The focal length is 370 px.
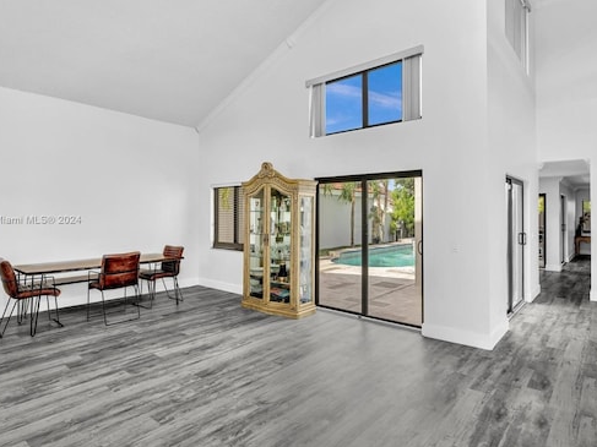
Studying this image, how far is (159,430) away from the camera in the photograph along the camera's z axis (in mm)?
2480

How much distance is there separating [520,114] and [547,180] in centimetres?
437

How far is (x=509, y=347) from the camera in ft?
12.5

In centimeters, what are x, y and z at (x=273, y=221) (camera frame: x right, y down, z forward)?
(-35, -4, 544)

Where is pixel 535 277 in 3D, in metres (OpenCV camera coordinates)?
(4.03, 0.92, 6.10)

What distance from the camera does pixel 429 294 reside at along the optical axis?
4183 mm

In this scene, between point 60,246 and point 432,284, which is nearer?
point 432,284

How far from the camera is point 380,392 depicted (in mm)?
2902

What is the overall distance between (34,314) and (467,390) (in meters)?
5.68

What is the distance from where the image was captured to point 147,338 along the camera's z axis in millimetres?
4333

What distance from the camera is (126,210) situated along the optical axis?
6.46 meters

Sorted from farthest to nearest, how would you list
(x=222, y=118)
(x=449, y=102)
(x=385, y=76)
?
(x=222, y=118)
(x=385, y=76)
(x=449, y=102)

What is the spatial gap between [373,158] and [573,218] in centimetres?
932

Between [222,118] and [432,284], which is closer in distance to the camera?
[432,284]

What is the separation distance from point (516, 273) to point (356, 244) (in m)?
2.52

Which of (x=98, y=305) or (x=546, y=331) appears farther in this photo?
(x=98, y=305)

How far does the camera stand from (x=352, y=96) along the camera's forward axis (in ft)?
16.7

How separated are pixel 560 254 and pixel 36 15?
35.7ft

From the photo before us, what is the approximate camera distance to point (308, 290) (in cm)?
532

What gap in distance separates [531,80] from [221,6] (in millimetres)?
5059

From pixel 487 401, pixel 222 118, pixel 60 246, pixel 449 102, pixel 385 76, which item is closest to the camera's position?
pixel 487 401

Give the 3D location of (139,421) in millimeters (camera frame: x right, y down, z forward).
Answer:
(-1081, 1356, 2594)

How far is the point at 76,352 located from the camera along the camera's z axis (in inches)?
156
